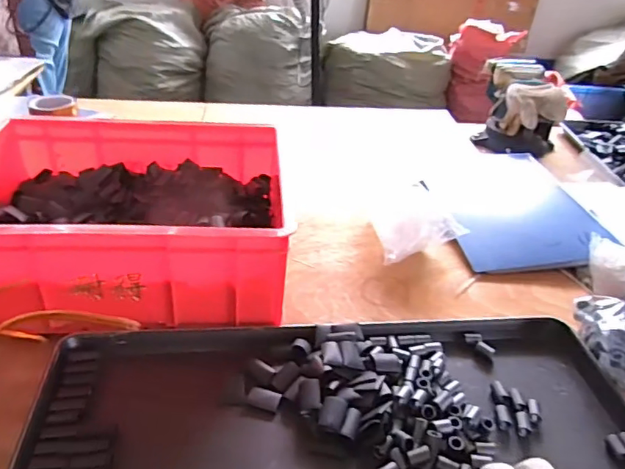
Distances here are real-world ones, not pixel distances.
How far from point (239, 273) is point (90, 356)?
18.6 cm

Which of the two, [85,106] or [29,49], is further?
[29,49]

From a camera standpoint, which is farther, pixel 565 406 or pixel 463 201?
pixel 463 201

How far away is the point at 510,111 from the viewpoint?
1096mm

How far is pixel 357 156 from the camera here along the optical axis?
1.077m

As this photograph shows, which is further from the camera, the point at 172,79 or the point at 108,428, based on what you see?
the point at 172,79

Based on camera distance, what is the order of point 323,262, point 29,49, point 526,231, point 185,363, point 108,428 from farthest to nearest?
1. point 29,49
2. point 526,231
3. point 323,262
4. point 185,363
5. point 108,428

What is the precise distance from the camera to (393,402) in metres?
0.525

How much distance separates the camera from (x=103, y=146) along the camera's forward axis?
2.401 ft

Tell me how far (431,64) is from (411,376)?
6.706 ft

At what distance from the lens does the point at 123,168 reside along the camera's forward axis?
0.752 metres

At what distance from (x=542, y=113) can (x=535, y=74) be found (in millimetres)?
107

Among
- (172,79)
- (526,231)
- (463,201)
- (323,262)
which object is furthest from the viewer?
(172,79)

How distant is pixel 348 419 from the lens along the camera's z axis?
0.503 metres

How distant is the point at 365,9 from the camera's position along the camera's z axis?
2669 mm

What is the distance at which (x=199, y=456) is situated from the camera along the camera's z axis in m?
0.471

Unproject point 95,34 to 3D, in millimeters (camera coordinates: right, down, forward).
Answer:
(-948, -872, 2204)

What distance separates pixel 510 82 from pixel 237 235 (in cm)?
84.5

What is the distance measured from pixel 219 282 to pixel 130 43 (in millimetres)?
1981

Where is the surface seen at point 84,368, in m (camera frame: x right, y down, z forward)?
(-0.244, 0.143, 0.540)

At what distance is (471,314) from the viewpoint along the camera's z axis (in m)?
0.673

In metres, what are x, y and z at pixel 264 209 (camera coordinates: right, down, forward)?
(-0.067, -0.035, 0.719)

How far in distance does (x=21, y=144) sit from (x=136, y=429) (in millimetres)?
465
